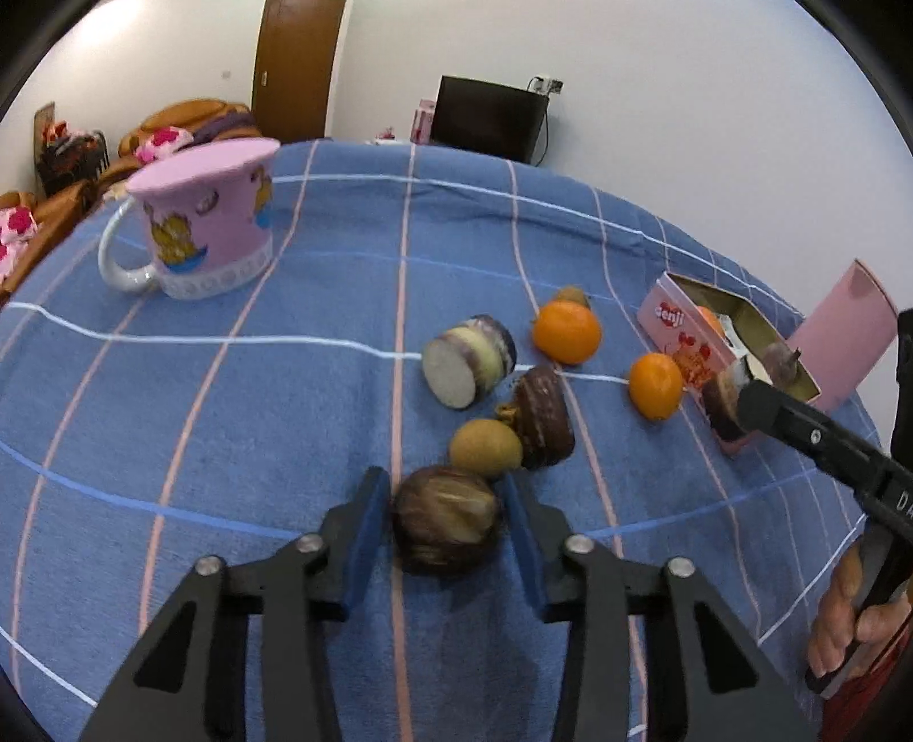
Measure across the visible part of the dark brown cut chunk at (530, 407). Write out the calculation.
True size ≈ 3.6 cm
Opposite edges: (523, 373), (544, 466)
Size in the image = √((544 − 523)² + (466 − 373)²) = 95 px
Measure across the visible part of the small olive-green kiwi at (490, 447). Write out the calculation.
True size ≈ 2.6 cm
Opposite edges: (453, 436), (522, 458)
Size in the image = √((522 − 453)² + (458 − 436)²) = 72 px
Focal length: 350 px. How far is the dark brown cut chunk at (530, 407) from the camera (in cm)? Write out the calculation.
Distance = focal length × true size / size in the image = 350 × 3.6 / 95 = 13.3 cm
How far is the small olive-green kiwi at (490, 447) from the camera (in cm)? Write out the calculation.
Distance = focal length × true size / size in the image = 350 × 2.6 / 72 = 12.6 cm
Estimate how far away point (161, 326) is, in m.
0.148
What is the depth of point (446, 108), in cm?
145.3
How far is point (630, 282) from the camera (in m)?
0.284
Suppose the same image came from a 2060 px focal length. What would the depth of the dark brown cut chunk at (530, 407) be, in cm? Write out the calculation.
Distance = focal length × true size / size in the image = 2060 × 3.6 / 95 = 78.1 cm
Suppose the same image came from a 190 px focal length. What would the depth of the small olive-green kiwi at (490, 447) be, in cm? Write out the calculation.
Distance = focal length × true size / size in the image = 190 × 2.6 / 72 = 6.9 cm
